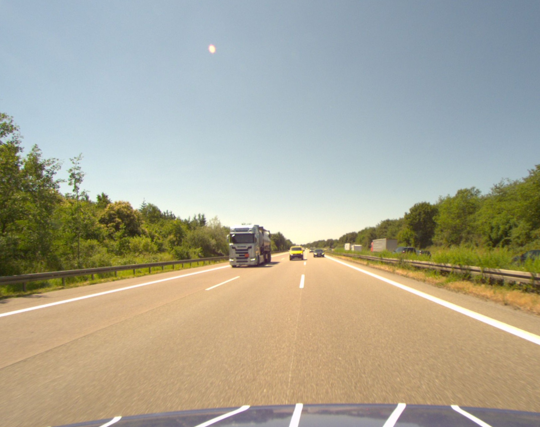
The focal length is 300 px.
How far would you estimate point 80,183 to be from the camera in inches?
897

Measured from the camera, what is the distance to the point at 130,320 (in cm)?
757

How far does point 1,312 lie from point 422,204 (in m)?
76.7

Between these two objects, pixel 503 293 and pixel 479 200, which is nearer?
pixel 503 293

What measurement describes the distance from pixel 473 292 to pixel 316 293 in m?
5.14

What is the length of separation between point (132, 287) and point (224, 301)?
6.86 m

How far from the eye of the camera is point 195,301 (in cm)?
1013

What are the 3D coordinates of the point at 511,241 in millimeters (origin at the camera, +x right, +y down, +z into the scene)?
(33782, 3820, 38795)

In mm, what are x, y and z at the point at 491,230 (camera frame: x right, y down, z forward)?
(34626, 2570, 43849)

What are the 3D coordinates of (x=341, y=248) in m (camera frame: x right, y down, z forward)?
(13.51, 6.52, 54.35)

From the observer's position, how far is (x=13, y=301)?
460 inches

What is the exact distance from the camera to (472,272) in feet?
34.5

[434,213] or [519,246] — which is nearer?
[519,246]

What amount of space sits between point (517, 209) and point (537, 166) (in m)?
8.24

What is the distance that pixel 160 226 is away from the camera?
200 feet

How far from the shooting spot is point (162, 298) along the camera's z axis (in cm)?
1113

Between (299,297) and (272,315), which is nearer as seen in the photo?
(272,315)

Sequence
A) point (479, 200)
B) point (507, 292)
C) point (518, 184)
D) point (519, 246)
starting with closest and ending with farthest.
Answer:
point (507, 292), point (519, 246), point (518, 184), point (479, 200)

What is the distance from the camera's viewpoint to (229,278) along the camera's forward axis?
1748cm

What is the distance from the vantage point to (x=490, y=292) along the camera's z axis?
8608 mm

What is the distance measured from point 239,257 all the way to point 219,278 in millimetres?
9474

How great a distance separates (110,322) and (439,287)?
10.8 meters

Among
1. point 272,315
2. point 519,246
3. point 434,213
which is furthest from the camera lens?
point 434,213
